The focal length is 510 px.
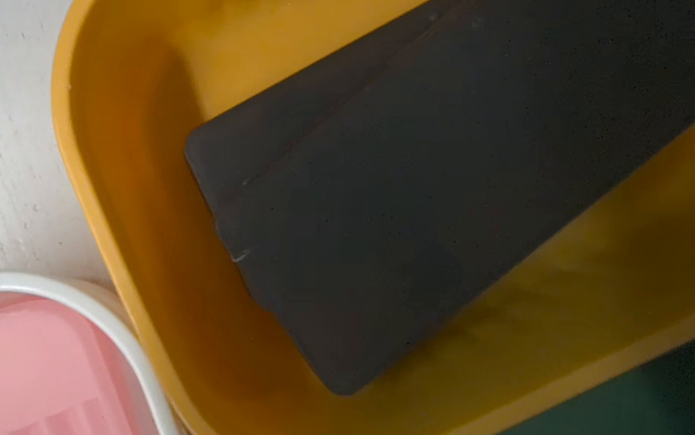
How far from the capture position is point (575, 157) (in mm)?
177

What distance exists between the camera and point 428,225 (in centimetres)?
16.6

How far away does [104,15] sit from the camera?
0.143 meters

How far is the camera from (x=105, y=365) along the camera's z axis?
172 millimetres

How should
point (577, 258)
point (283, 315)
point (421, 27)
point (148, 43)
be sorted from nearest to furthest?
point (283, 315) < point (148, 43) < point (421, 27) < point (577, 258)

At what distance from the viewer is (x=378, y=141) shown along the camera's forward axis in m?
0.164

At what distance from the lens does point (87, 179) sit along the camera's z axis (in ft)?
0.436

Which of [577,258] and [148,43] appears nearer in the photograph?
[148,43]

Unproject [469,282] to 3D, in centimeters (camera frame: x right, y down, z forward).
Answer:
(3.2, 1.8, 16.8)

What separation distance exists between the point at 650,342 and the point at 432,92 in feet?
0.290

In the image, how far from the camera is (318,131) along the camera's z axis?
0.531 ft

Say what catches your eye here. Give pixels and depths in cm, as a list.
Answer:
- yellow box (95, 154): 14.2 cm

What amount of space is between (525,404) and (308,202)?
8.0cm

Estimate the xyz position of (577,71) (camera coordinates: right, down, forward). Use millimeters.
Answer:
(63, -40, 178)

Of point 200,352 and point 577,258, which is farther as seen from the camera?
point 577,258

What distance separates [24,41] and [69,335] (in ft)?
0.373

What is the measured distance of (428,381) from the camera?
18.0 cm

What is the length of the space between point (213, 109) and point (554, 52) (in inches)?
4.48
